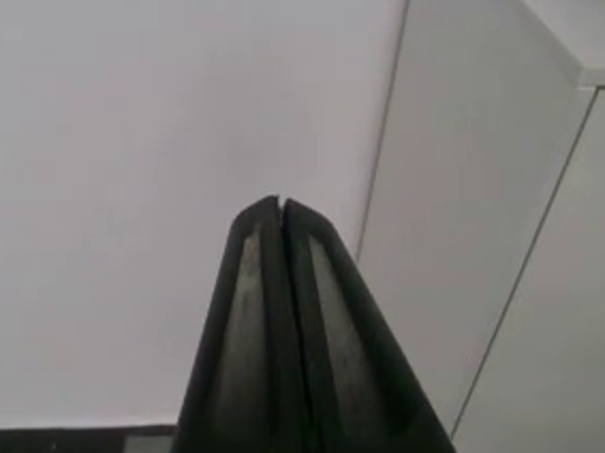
Input: Which of point <422, 325> or point <603, 56> is the shorter distance from the camera?
Output: Point <603, 56>.
Input: Which of point <473, 449> or point <296, 110> is the shorter distance from the camera?
Output: Point <473, 449>.
Input: Which of point <208, 107> or point <484, 413> is the shorter distance from the camera?
Output: Point <484, 413>.
Input: How much is the distance from point <422, 325> to point <234, 133>? A rough figure will do. Don't use digits.
Output: Twenty-seven centimetres.
Input: What is the distance between the camera and point <234, 133>? A rough figure will do. Don't use digits.
Output: Seventy-four centimetres.
